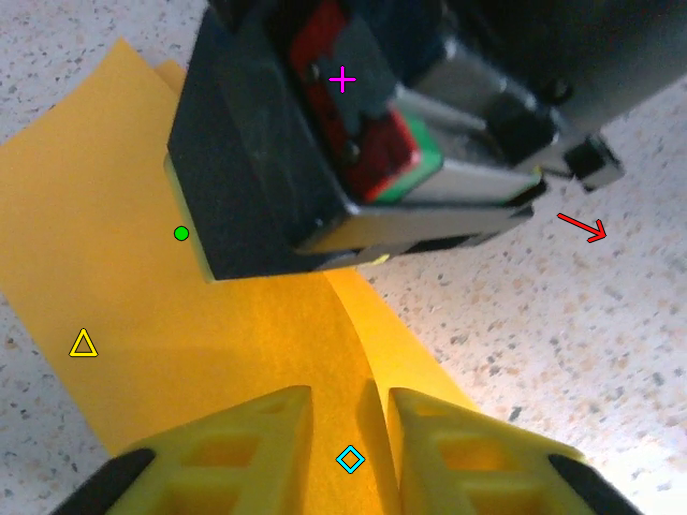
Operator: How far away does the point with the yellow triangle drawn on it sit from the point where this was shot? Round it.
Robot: 14 centimeters
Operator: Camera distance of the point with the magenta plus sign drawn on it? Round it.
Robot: 4 centimeters
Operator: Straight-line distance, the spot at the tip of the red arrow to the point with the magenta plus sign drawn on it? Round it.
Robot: 14 centimeters
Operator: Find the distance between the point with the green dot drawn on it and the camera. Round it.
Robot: 15 centimeters
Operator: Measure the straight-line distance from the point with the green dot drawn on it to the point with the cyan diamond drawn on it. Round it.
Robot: 10 centimeters
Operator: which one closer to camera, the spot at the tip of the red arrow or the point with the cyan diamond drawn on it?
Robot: the point with the cyan diamond drawn on it
